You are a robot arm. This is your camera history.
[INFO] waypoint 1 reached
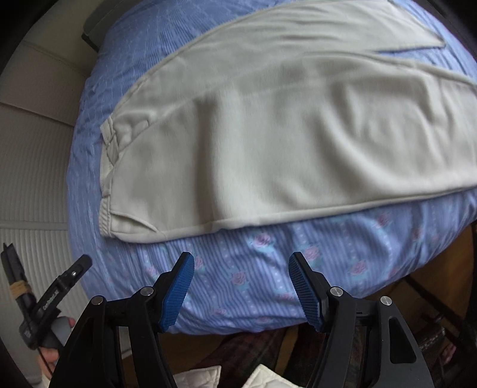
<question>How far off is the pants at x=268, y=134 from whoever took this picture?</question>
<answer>215 mm</answer>
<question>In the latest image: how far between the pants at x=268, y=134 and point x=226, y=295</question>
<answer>234 mm</answer>
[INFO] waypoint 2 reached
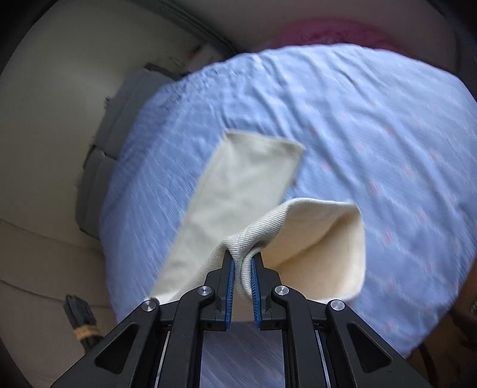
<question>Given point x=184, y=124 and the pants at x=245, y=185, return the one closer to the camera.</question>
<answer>the pants at x=245, y=185</answer>
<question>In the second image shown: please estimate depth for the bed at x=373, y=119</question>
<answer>250 mm</answer>
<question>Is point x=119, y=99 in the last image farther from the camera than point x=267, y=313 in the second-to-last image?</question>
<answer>yes</answer>
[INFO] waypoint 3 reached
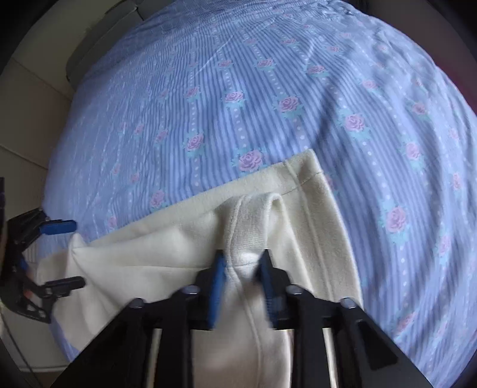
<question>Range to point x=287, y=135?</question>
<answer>160 mm</answer>
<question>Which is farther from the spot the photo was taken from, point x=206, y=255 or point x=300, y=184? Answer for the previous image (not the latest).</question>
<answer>point x=206, y=255</answer>
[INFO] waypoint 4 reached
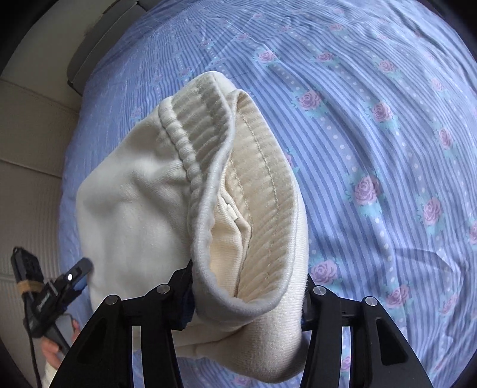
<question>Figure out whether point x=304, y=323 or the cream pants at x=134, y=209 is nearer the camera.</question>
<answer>point x=304, y=323</answer>
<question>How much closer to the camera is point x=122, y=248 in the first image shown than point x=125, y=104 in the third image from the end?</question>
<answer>932 mm</answer>
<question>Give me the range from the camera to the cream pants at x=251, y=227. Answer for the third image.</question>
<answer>132 mm</answer>
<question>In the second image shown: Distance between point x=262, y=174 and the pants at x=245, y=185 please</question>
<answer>45 mm</answer>
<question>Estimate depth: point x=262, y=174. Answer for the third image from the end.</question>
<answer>350 mm</answer>
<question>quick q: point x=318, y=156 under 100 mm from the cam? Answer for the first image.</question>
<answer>no</answer>
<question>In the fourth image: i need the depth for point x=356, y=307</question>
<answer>65 mm</answer>
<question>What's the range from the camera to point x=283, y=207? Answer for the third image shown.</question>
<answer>136 mm</answer>
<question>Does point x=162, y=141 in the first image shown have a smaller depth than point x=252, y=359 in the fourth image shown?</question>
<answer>no</answer>
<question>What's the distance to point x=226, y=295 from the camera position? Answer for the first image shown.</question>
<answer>252 mm</answer>
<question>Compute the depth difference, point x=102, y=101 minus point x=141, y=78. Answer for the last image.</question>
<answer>129 mm</answer>
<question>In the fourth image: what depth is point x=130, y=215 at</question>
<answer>146 mm</answer>
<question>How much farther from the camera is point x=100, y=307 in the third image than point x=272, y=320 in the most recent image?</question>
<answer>111 mm</answer>
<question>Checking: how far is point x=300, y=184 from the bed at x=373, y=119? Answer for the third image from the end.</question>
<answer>197 mm</answer>
